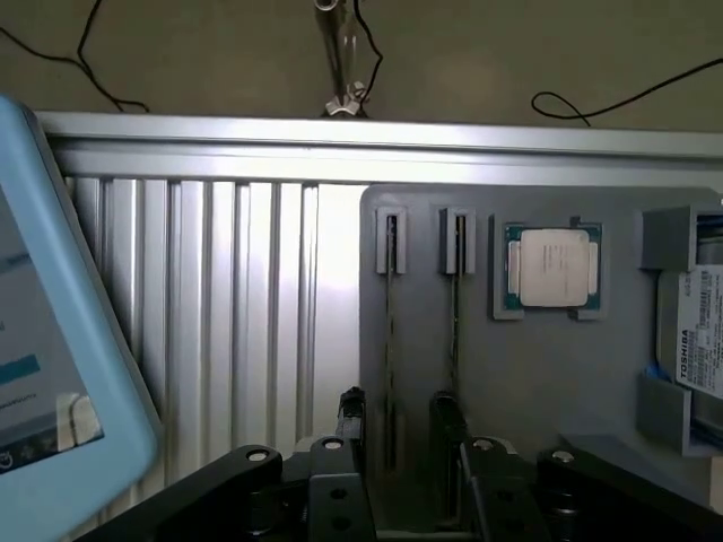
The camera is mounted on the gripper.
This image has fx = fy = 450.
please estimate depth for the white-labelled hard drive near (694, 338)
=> 218 mm
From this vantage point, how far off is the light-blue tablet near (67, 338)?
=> 221 mm
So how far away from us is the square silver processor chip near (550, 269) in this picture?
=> 238 mm
